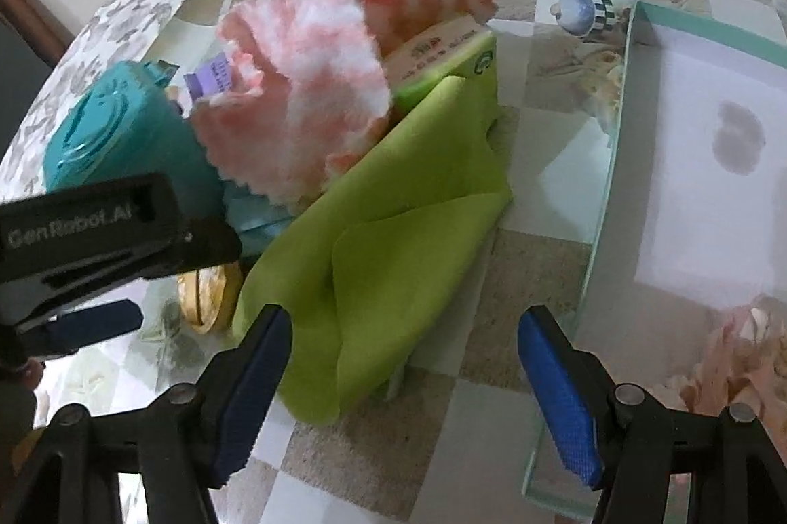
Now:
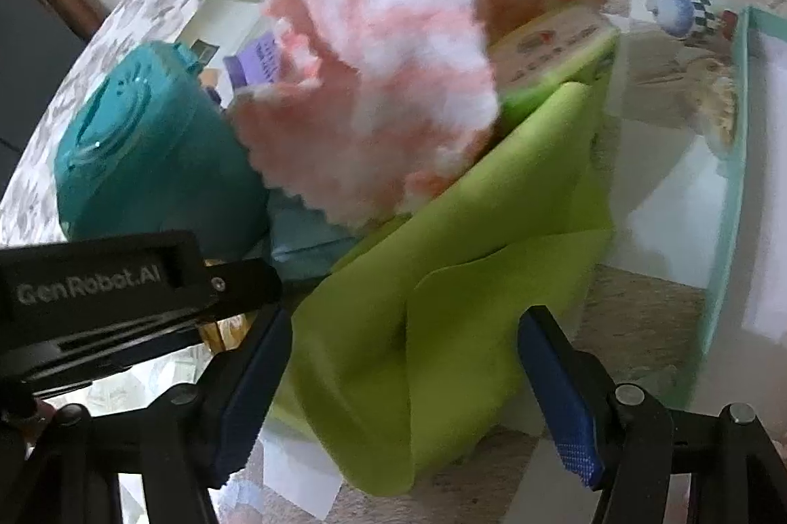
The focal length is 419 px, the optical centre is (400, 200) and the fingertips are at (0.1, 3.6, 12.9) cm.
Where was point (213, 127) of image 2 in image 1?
[177, 131]
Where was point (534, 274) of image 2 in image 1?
[438, 232]
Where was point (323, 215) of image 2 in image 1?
[267, 198]
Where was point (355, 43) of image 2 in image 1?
[288, 57]
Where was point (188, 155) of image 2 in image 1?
[158, 153]
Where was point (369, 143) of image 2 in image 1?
[299, 135]
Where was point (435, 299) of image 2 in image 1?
[353, 252]
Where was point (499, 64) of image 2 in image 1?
[393, 66]
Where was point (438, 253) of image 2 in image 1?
[352, 215]
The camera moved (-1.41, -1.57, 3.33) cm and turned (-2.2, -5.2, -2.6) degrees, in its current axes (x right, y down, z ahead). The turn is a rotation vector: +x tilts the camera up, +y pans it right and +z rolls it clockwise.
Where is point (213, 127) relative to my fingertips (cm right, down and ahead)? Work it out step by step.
Match in image 1: (177, 131)
Lens distortion: too large to triangulate
Depth ≈ 13.8 cm
Right of the camera ≈ -6.7 cm
Down from the camera ≈ -2.6 cm
Offset = (right, down, depth) − fingertips = (-6.7, -2.6, 13.8) − (0.1, 3.6, 12.9) = (-6.8, -6.2, 0.9) cm
Between the fingers? no
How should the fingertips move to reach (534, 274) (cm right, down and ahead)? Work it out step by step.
Match in image 1: (438, 232)
Lens distortion: too large to triangulate
Depth ≈ 12.1 cm
Right of the camera ≈ 4.1 cm
Down from the camera ≈ 2.3 cm
Offset = (right, down, depth) − fingertips = (4.1, 2.3, 12.1) − (0.1, 3.6, 12.9) = (4.0, -1.3, -0.8) cm
Between the fingers? maybe
